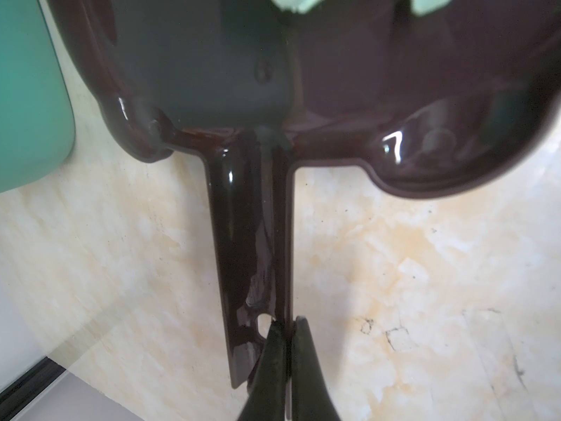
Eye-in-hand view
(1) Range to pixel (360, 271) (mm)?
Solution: about 106 millimeters
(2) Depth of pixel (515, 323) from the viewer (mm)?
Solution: about 89 millimeters
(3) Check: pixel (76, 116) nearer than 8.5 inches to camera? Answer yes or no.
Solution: yes
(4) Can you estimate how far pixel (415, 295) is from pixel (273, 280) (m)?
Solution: about 0.061 meters
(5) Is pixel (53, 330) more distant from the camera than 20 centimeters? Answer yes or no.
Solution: yes
